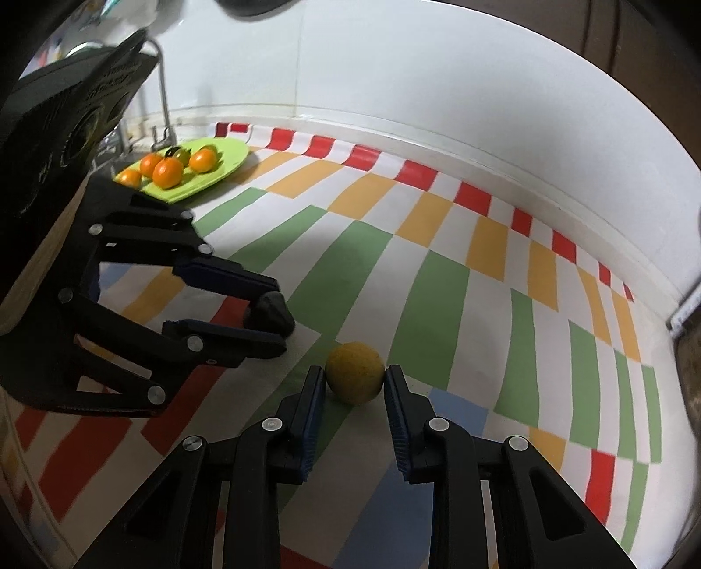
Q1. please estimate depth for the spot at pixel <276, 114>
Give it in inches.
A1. 13.1 inches

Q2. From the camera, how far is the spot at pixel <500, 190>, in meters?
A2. 0.277 meters

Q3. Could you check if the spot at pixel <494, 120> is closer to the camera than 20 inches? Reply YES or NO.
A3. YES

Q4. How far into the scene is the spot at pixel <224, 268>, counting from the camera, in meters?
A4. 0.124 meters

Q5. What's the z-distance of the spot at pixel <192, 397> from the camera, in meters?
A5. 0.118 meters

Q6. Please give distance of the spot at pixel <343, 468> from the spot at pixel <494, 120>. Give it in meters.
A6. 0.358 meters

